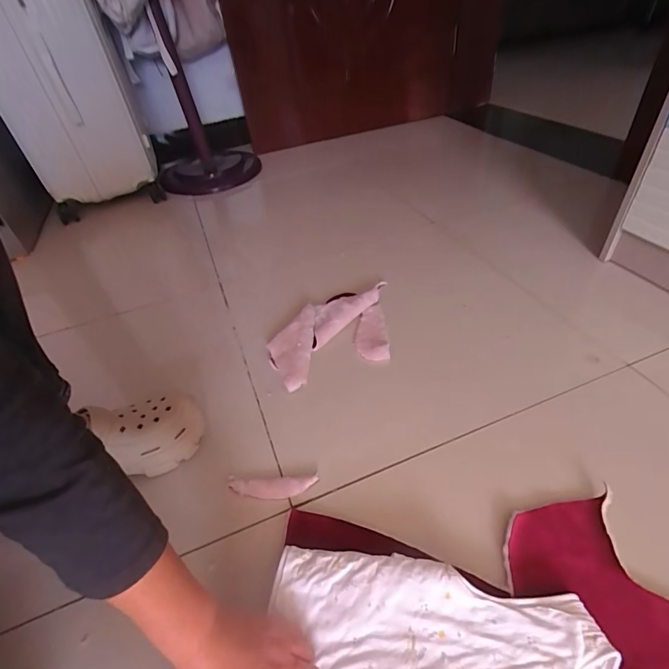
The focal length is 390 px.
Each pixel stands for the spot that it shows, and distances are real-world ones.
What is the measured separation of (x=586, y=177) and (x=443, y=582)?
3.895 feet

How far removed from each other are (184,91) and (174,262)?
18.82 inches

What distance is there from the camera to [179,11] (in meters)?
0.942

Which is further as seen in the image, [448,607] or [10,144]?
[10,144]

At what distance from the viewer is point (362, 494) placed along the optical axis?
0.532 m

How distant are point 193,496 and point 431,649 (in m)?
0.340

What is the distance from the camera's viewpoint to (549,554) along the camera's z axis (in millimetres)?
446

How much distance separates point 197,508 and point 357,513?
0.216 m

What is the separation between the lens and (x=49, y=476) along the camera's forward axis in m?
0.274

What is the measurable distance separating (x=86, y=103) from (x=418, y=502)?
1090 millimetres

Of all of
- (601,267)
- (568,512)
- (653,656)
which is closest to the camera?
(653,656)

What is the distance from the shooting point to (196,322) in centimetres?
131.7

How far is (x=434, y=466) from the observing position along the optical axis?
55.0cm

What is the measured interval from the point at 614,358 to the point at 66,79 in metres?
1.236

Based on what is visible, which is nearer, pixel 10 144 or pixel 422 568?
pixel 422 568

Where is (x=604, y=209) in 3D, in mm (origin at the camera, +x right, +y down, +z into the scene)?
(795, -367, 1154)

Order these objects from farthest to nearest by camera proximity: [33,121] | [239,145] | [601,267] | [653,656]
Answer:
[239,145] → [33,121] → [601,267] → [653,656]

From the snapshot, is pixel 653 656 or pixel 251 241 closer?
pixel 653 656

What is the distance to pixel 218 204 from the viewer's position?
4.550 feet

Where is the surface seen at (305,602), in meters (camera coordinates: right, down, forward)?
(-0.031, 0.287, 0.420)

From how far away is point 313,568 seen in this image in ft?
1.443

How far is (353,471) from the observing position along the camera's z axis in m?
0.559

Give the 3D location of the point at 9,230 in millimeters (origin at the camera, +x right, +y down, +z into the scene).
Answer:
(-837, -269, 1009)
